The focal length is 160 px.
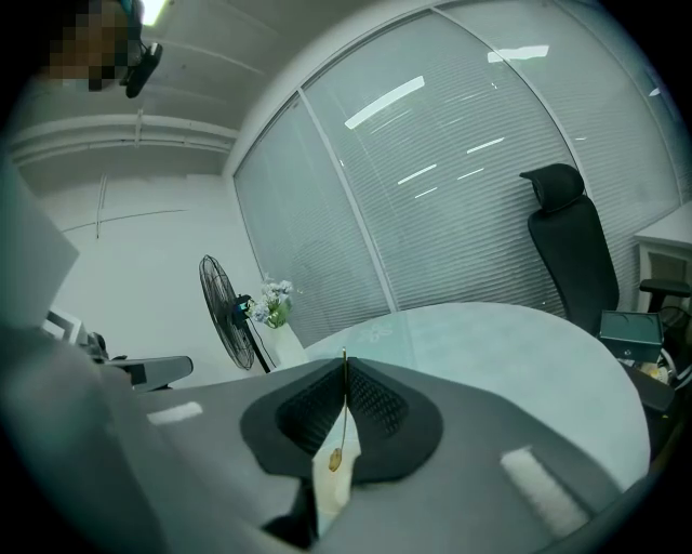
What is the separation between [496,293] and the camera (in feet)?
1.86

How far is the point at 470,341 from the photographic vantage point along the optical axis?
0.36 metres

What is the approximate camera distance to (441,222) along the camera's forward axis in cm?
63.4

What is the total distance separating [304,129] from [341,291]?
1.11m

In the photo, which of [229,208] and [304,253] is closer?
[304,253]

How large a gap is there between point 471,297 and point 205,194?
245.2 centimetres

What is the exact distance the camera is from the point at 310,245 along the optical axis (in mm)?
1043

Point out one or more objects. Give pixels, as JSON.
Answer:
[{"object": "spoon", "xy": [335, 460]}]

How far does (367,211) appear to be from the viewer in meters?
0.80

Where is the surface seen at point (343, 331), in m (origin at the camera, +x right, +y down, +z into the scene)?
(-0.014, 0.283, 0.816)

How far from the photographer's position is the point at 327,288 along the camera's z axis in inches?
41.66

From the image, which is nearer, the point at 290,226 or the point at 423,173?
the point at 423,173

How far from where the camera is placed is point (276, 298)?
0.38 m

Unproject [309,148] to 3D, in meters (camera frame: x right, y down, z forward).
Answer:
(-0.231, -0.814, 0.874)

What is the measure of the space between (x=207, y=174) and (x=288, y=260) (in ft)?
5.38

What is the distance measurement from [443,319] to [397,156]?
0.74 meters

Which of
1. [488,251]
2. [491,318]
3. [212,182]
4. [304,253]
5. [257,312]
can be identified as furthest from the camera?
[212,182]

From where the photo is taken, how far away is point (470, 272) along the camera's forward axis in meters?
0.61
